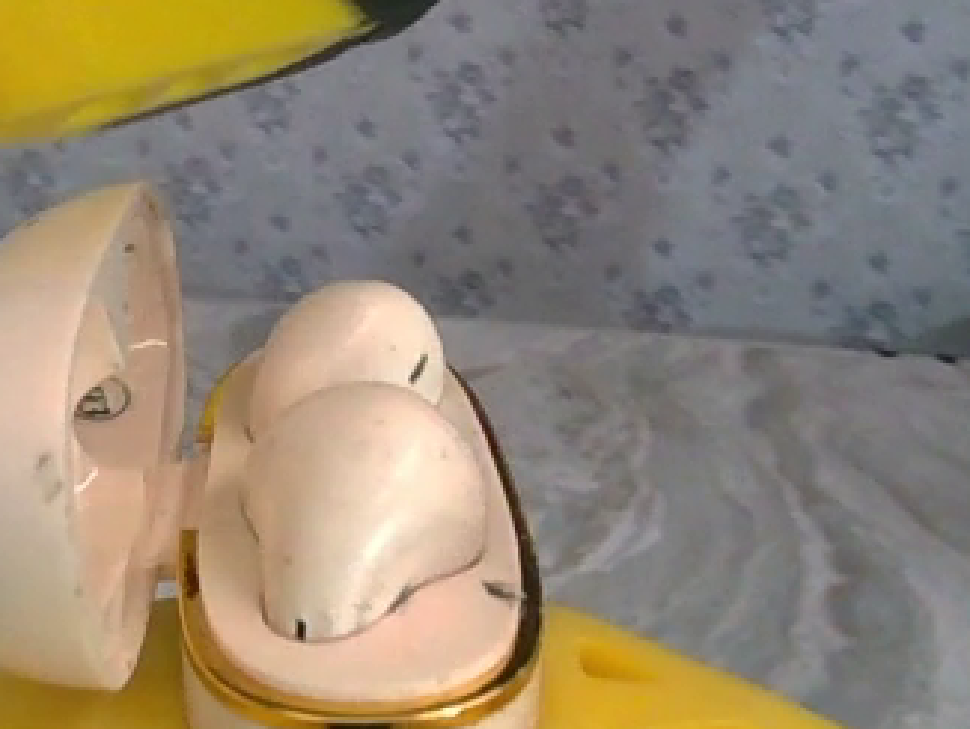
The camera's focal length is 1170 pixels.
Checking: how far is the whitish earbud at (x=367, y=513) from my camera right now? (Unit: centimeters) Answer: 6.4
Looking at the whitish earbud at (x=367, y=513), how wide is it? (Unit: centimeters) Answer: 1.4
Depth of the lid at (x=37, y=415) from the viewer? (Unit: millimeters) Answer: 60
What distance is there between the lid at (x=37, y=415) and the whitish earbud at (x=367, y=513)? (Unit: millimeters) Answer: 19
